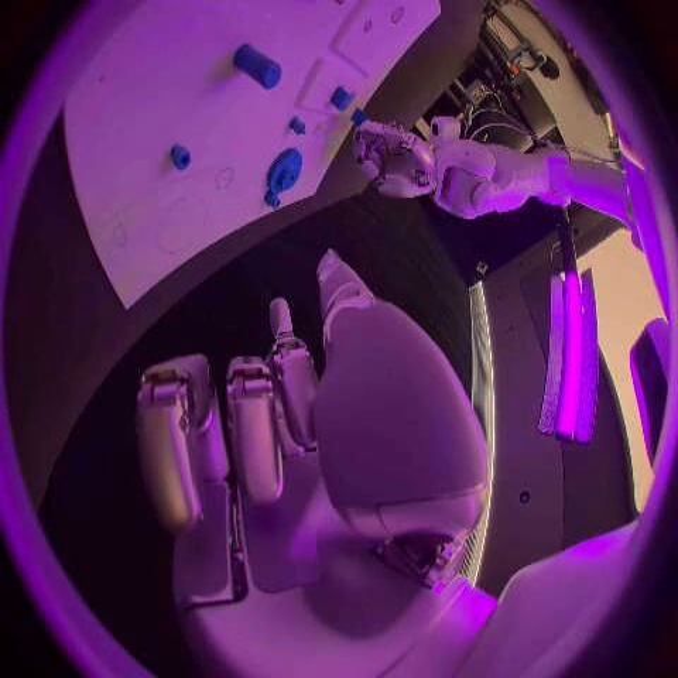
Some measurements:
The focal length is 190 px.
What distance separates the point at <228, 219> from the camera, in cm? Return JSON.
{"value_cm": 22.3}
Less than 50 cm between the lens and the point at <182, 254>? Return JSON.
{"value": true}
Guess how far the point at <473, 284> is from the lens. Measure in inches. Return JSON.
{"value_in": 90.3}
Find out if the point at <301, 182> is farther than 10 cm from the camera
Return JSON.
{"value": true}
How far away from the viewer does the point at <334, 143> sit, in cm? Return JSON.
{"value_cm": 27.7}
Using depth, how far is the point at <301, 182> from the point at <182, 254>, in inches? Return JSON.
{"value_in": 9.2}
